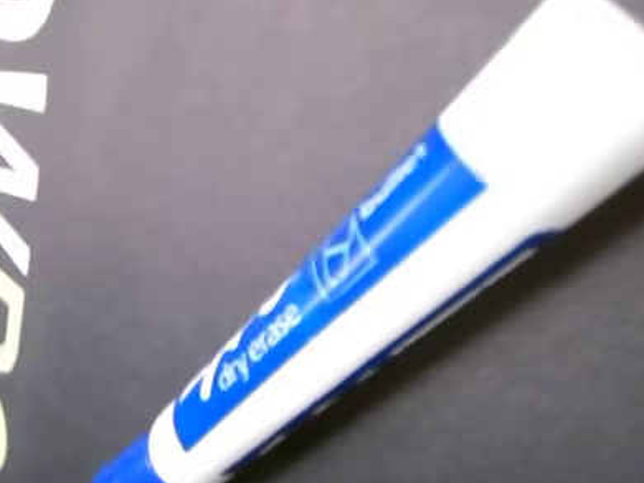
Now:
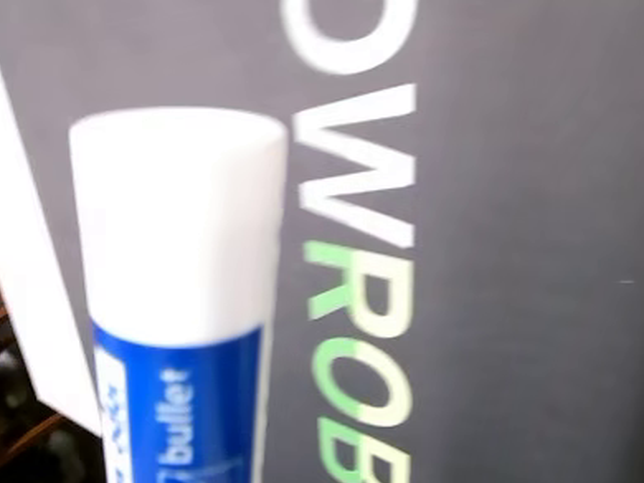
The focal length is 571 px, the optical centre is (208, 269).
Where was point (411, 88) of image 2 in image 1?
[45, 82]
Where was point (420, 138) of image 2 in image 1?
[45, 145]
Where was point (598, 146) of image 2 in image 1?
[181, 222]
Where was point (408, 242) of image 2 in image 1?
[25, 267]
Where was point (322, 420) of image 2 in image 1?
out of view
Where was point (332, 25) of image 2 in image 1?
out of view
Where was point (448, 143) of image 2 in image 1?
[67, 162]
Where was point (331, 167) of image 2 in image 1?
out of view
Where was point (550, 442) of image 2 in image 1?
out of view
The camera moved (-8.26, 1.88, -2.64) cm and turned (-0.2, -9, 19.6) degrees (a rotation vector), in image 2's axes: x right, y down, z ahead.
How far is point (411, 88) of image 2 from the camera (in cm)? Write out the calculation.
Match in image 1: (45, 82)
Lens distortion: small
With the camera's turn undone = (45, 82) rotated by (0.2, 9, -19.6) degrees = (86, 135)
Disparity in x = 86 - 411 = -325 px
Pixels from centre = 86 - 208 = -122 px
Depth = (focal length * move right - pixels from centre * move ahead) / disparity = (571 * (-8.26) - (-122) * (-2.64)) / (-325) = (-4716.46 - 322.08) / (-325) = -5038.54 / (-325) = 15.5 cm
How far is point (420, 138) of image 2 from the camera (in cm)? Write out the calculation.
Match in image 1: (45, 145)
Lens distortion: small
With the camera's turn undone = (45, 145) rotated by (0.2, 9, -19.6) degrees = (106, 192)
Disparity in x = 106 - 420 = -314 px
Pixels from centre = 106 - 208 = -102 px
Depth = (focal length * move right - pixels from centre * move ahead) / disparity = (571 * (-8.26) - (-102) * (-2.64)) / (-314) = (-4716.46 - 269.28) / (-314) = -4985.74 / (-314) = 15.9 cm
